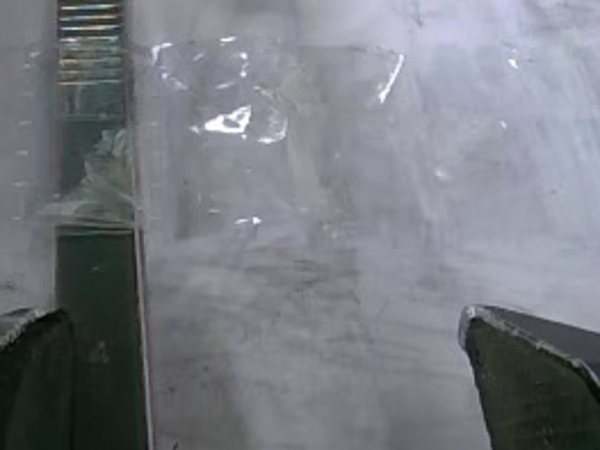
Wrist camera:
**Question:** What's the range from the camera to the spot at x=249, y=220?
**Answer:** roughly 11.2 cm

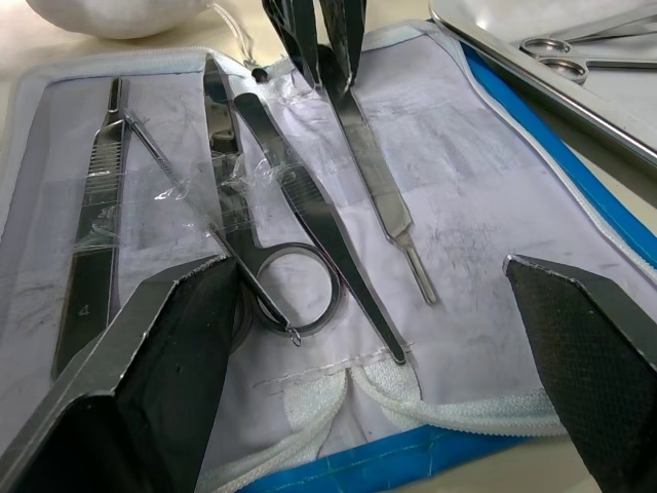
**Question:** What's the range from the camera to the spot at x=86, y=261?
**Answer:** roughly 10.4 cm

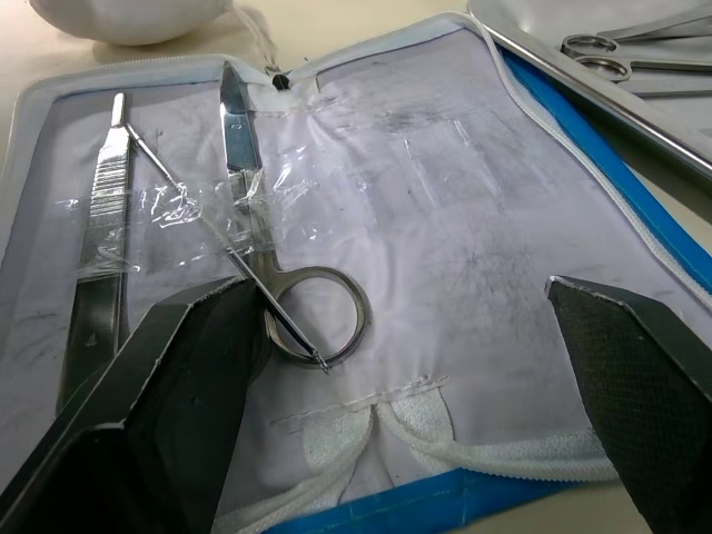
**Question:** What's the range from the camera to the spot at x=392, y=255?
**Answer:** roughly 11.1 cm

